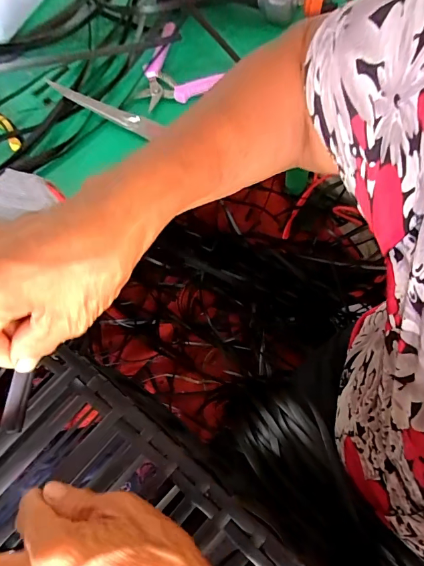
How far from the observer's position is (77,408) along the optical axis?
0.276 m

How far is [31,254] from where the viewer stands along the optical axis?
7.89 inches

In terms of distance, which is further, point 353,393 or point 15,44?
point 15,44

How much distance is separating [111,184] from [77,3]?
1.826ft

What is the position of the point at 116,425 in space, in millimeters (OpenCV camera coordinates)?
(-70, 108, 264)

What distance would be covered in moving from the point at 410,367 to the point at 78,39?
0.638m

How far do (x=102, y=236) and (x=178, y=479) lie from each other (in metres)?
0.165

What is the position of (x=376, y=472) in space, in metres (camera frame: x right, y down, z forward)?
(0.161, 0.187, 0.313)

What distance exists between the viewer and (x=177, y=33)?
59.9 centimetres

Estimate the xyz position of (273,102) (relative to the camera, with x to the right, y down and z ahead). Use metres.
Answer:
(0.046, -0.117, 0.299)

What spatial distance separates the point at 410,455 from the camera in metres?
0.259

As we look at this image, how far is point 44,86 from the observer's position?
0.598 m

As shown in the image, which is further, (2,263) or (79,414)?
(79,414)

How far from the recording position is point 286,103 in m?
0.301

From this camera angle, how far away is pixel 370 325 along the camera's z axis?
430mm

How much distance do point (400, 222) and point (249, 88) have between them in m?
0.139

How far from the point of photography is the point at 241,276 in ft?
3.094

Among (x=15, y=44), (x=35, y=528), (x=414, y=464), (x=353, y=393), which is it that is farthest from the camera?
(x=15, y=44)

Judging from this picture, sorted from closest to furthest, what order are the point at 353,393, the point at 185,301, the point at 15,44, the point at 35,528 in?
the point at 35,528 < the point at 353,393 < the point at 15,44 < the point at 185,301

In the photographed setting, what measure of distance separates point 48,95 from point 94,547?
585 millimetres

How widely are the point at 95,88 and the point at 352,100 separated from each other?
0.435 meters

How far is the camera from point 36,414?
0.911 feet

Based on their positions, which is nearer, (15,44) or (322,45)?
(322,45)
